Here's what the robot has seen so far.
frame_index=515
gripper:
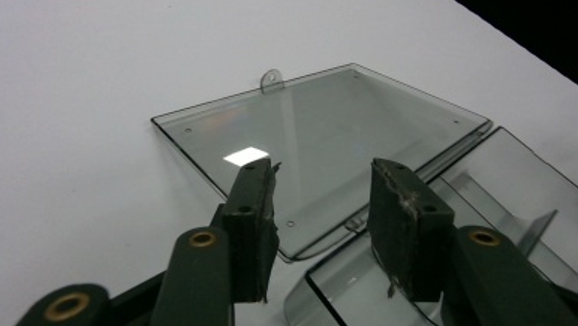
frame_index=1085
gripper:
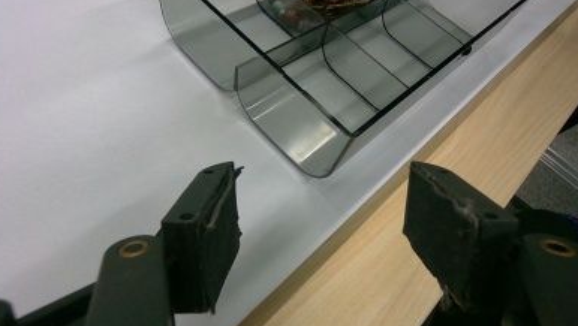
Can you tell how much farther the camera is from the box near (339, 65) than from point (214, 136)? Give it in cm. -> approximately 3.5 centimeters
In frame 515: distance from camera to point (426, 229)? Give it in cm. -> approximately 7.1 centimeters
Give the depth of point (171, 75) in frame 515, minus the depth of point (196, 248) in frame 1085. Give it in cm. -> 16.3 centimeters
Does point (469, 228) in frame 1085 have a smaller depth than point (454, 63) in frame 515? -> yes
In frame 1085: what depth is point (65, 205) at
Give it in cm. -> approximately 12.7 centimeters
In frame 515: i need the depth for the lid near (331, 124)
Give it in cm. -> approximately 23.7 centimeters
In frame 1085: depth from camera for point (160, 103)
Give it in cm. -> approximately 15.9 centimeters
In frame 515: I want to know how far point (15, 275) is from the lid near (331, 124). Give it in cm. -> approximately 18.9 centimeters
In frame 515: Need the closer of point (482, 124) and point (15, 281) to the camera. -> point (15, 281)
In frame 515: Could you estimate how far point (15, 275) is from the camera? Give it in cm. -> approximately 12.9 centimeters
